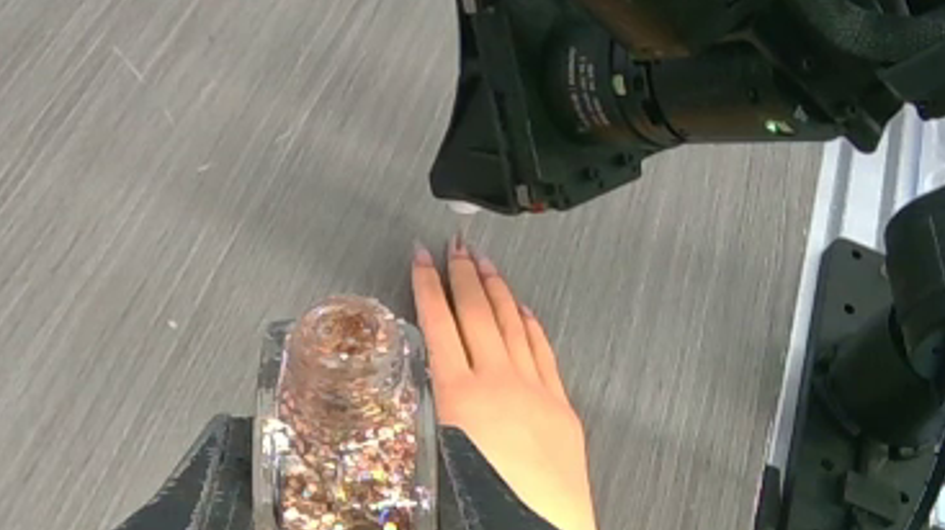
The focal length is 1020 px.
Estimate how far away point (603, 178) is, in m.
0.411
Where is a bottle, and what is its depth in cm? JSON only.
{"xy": [343, 407], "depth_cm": 11.1}
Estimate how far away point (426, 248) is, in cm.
52.3
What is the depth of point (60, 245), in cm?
48.4
